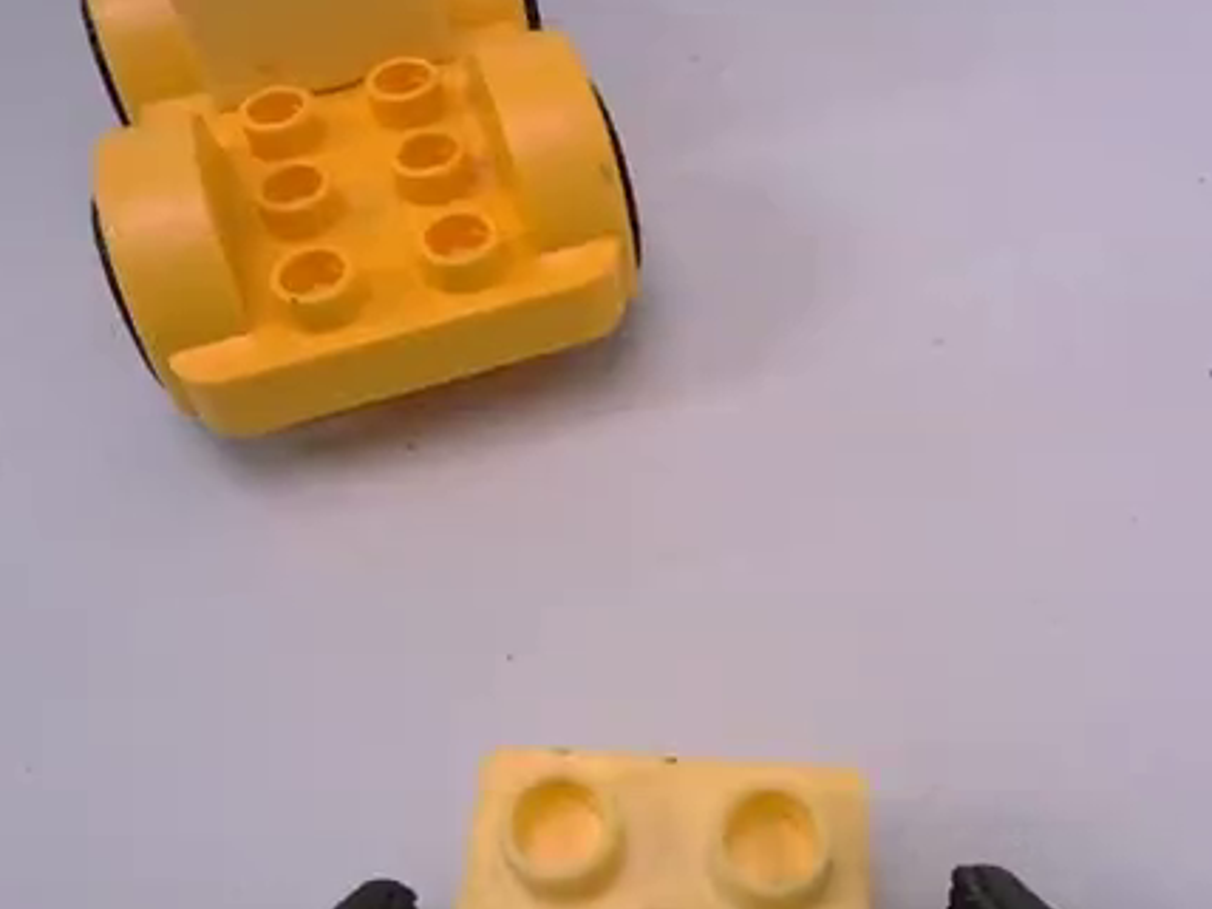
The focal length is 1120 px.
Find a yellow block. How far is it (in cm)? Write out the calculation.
Pixel: (414, 227)
Edges: (120, 293), (613, 156)
Size in pixels = √((613 − 120)² + (293 − 156)²) = 512 px
True size ≈ 5.5 cm
Depth = focal length × true size / size in pixels = 1120 × 5.5 / 512 = 12.0 cm
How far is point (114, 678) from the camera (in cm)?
12.0
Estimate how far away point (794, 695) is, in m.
0.116
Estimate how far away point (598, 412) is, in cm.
13.9
